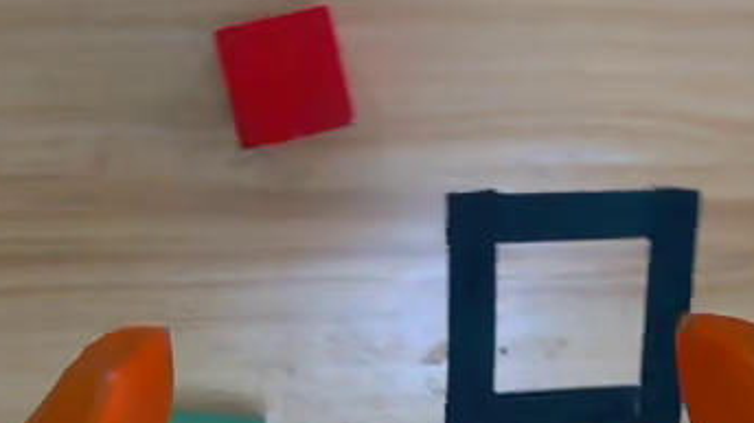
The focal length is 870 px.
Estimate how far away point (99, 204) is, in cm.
33.2
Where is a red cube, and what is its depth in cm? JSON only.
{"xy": [279, 62], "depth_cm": 28.5}
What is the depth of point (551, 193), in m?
0.34
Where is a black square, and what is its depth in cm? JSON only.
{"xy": [660, 215], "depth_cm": 34.7}
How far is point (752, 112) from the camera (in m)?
0.34
